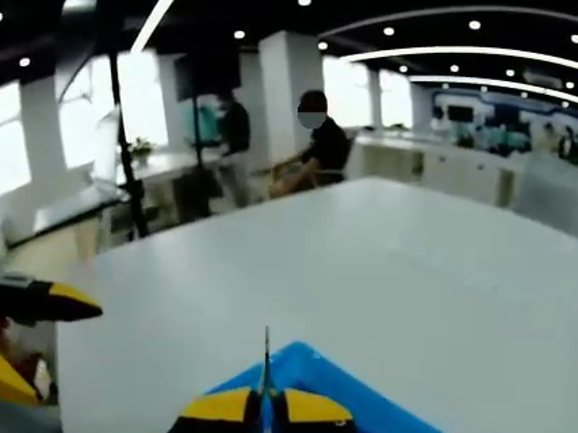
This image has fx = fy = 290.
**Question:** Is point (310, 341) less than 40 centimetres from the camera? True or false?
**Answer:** true

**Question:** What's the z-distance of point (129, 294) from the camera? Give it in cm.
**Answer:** The depth is 42.3 centimetres.

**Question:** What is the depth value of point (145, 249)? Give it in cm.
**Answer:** It's roughly 60.1 centimetres from the lens.

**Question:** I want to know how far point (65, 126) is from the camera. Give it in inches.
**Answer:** I'd say 114.5 inches.

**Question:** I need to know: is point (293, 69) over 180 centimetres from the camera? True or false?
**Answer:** true

